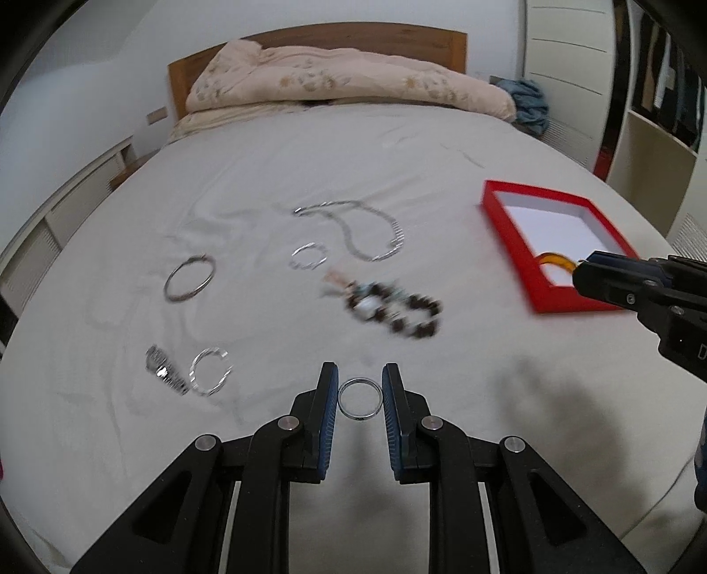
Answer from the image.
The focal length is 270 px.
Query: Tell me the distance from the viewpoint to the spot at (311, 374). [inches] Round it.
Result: 7
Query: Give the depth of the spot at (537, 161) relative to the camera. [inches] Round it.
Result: 21
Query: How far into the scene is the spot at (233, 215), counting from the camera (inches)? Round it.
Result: 13
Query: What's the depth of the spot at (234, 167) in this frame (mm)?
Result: 486
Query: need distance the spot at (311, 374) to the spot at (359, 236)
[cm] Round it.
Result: 16
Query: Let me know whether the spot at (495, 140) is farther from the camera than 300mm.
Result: Yes.
